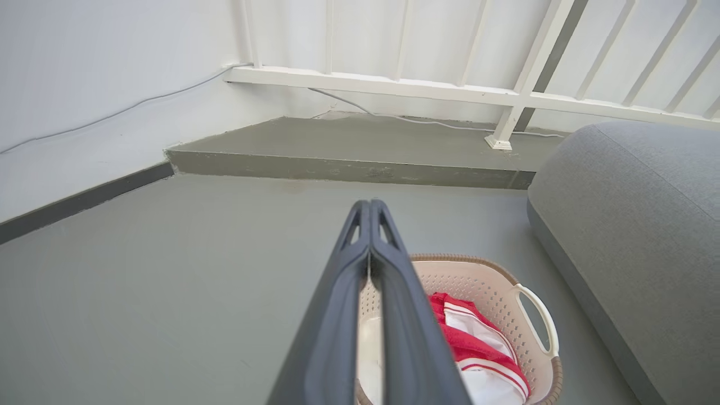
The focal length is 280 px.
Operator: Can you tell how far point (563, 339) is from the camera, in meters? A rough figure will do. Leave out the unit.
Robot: 0.51
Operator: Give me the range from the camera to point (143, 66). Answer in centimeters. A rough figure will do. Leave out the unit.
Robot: 59
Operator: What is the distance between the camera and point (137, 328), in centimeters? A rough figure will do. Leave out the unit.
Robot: 46
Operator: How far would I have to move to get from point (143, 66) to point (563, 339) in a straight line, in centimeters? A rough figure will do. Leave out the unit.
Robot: 105
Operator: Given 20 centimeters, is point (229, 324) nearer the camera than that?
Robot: No.
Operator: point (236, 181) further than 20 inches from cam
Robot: Yes.
